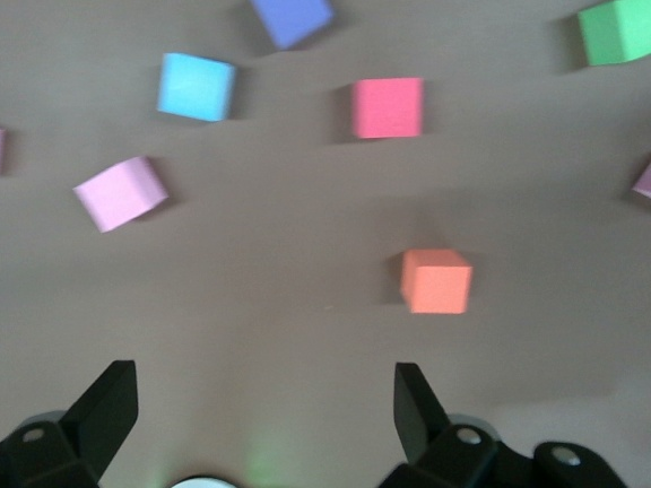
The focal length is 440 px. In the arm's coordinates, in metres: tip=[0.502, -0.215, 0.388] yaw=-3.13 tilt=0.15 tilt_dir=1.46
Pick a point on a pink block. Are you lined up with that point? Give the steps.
Pink block: at (127, 189)
Going straight down, the gripper lands at: (290, 195)
Error right in the picture ~ -0.181 m
Error up in the picture ~ 0.021 m
Picture right, in the arm's axes = (cos(yaw), sin(yaw)) = (cos(-3.13), sin(-3.13)) = (-1.000, -0.012)
Picture up, in the arm's axes = (-sin(yaw), cos(yaw)) = (0.012, -1.000)
Move = error right * picture right + error up * picture up = -0.181 * (-1.000, -0.012) + 0.021 * (0.012, -1.000) = (0.181, -0.019) m
New position = tip + move = (0.502, -0.215) + (0.181, -0.019) = (0.683, -0.234) m
Distance to move = sqrt(0.181**2 + (-0.019)**2) = 0.182 m
Lined up (within 0.02 m)? 0.182 >= 0.02, so no
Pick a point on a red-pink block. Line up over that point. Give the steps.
Red-pink block: at (388, 104)
Going straight down, the gripper lands at: (290, 195)
Error right in the picture ~ 0.104 m
Error up in the picture ~ 0.108 m
Picture right, in the arm's axes = (cos(yaw), sin(yaw)) = (cos(-3.13), sin(-3.13)) = (-1.000, -0.012)
Picture up, in the arm's axes = (-sin(yaw), cos(yaw)) = (0.012, -1.000)
Move = error right * picture right + error up * picture up = 0.104 * (-1.000, -0.012) + 0.108 * (0.012, -1.000) = (-0.103, -0.109) m
New position = tip + move = (0.502, -0.215) + (-0.103, -0.109) = (0.399, -0.324) m
Distance to move = sqrt((-0.103)**2 + (-0.109)**2) = 0.150 m
Lined up already (within 0.02 m)? 0.150 >= 0.02, so no
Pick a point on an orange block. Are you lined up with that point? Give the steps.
Orange block: at (436, 273)
Going straight down, the gripper lands at: (290, 195)
Error right in the picture ~ 0.168 m
Error up in the picture ~ -0.082 m
Picture right, in the arm's axes = (cos(yaw), sin(yaw)) = (cos(-3.13), sin(-3.13)) = (-1.000, -0.012)
Picture up, in the arm's axes = (-sin(yaw), cos(yaw)) = (0.012, -1.000)
Move = error right * picture right + error up * picture up = 0.168 * (-1.000, -0.012) + (-0.082) * (0.012, -1.000) = (-0.169, 0.080) m
New position = tip + move = (0.502, -0.215) + (-0.169, 0.080) = (0.333, -0.135) m
Distance to move = sqrt((-0.169)**2 + 0.080**2) = 0.187 m
Lined up (within 0.02 m)? 0.187 >= 0.02, so no
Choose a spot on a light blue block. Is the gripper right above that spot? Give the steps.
Light blue block: at (194, 89)
Going straight down, the gripper lands at: (290, 195)
Error right in the picture ~ -0.097 m
Error up in the picture ~ 0.126 m
Picture right, in the arm's axes = (cos(yaw), sin(yaw)) = (cos(-3.13), sin(-3.13)) = (-1.000, -0.012)
Picture up, in the arm's axes = (-sin(yaw), cos(yaw)) = (0.012, -1.000)
Move = error right * picture right + error up * picture up = -0.097 * (-1.000, -0.012) + 0.126 * (0.012, -1.000) = (0.099, -0.125) m
New position = tip + move = (0.502, -0.215) + (0.099, -0.125) = (0.601, -0.340) m
Distance to move = sqrt(0.099**2 + (-0.125)**2) = 0.159 m
Lined up (within 0.02 m)? 0.159 >= 0.02, so no
